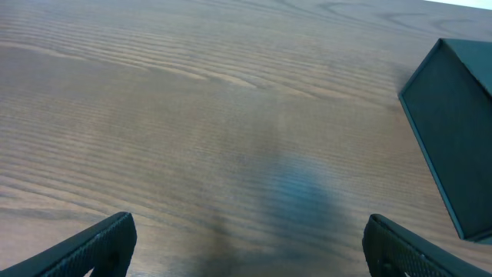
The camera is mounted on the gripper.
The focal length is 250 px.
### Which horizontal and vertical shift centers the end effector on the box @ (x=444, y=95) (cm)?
right 19.5 cm, up 0.4 cm

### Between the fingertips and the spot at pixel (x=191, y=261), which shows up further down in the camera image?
the spot at pixel (x=191, y=261)

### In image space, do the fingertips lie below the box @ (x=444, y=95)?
yes

